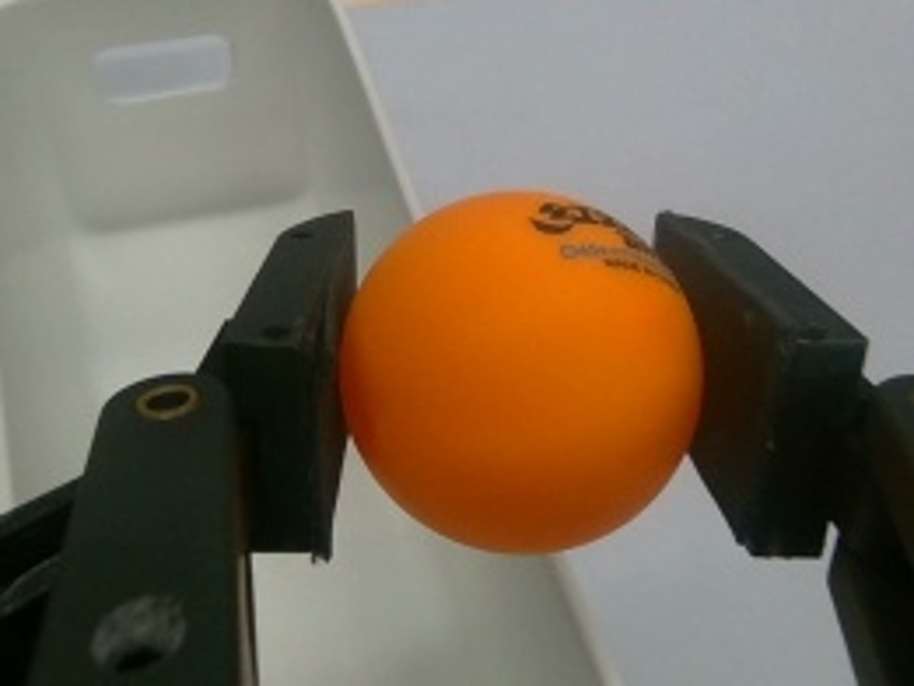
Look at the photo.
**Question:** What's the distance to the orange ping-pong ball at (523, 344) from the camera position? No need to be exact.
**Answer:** 3 inches

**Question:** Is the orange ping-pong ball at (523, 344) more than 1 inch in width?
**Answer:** Yes

